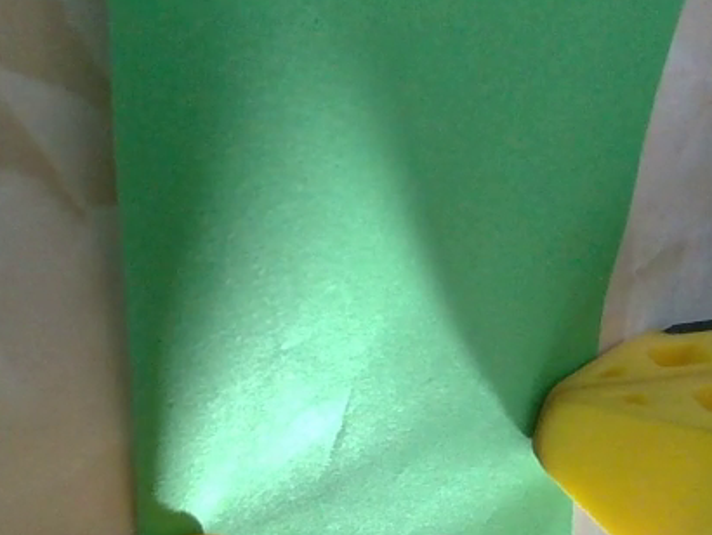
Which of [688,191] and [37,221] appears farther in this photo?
[688,191]

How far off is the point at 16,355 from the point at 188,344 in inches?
0.76

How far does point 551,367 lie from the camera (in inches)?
5.18

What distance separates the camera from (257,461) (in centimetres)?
9.0

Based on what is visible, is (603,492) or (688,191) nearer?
(603,492)

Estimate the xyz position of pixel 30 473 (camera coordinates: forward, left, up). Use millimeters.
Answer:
(71, 35, -22)

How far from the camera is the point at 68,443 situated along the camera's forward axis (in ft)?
0.24

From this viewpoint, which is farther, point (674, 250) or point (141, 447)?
point (674, 250)

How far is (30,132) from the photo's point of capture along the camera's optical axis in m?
0.06

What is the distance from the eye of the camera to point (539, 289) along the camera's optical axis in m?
0.12

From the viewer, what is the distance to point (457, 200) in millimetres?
103

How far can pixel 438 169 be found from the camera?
9.9cm

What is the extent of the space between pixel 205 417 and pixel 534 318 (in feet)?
0.21

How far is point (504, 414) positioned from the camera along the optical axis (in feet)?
0.41

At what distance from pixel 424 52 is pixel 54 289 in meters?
0.06

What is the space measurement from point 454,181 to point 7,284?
0.204 feet

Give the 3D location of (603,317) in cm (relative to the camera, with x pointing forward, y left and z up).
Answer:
(14.0, -5.0, -1.0)

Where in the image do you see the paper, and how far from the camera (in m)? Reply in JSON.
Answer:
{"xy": [360, 211], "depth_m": 0.091}
